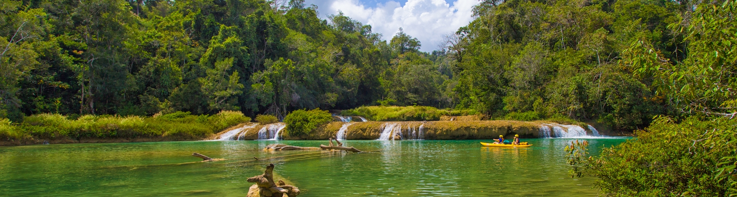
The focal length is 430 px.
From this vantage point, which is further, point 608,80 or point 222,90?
point 222,90

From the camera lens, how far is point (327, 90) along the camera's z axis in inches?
1842

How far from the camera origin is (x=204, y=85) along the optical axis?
34717 mm

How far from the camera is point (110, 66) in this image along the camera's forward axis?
3030 centimetres

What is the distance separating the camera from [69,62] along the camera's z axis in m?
28.4

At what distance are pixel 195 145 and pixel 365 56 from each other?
3716cm

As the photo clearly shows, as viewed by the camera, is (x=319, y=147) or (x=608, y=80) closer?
(x=319, y=147)

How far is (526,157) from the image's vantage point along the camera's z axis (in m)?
13.9

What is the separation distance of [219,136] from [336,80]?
23440 mm

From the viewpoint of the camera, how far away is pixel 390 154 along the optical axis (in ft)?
51.9

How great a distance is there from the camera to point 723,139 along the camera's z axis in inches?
143

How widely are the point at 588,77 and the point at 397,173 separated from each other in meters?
23.6

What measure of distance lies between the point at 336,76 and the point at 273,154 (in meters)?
34.7

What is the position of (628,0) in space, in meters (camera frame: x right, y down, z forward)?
(30.73, -11.58, 48.94)

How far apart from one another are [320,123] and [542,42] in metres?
21.7

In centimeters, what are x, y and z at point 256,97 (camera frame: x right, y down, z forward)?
(-968, -8, 3747)

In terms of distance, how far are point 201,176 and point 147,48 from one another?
2944 centimetres

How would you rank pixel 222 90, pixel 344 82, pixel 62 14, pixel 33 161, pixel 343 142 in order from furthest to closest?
pixel 344 82
pixel 222 90
pixel 62 14
pixel 343 142
pixel 33 161

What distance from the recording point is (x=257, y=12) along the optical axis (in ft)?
135

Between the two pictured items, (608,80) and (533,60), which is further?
(533,60)

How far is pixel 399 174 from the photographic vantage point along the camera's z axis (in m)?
10.4

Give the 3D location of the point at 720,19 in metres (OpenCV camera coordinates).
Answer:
(3.21, -0.72, 3.74)

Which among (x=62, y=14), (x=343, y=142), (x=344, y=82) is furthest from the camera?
(x=344, y=82)
